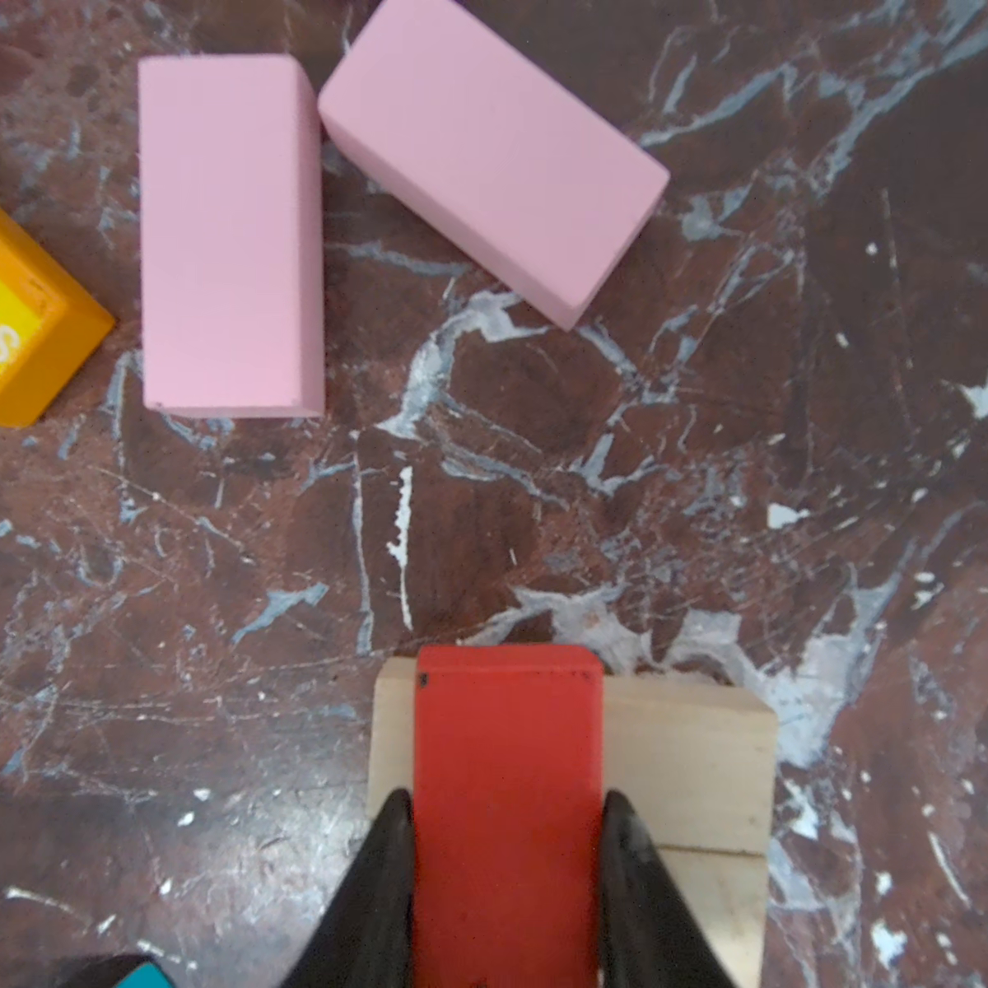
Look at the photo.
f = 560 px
The side of the image the pink block @ (232, 235) must move toward to reach the red block @ (505, 727) is the right.
Vertical direction in the photo, the pink block @ (232, 235) to the red block @ (505, 727): down.
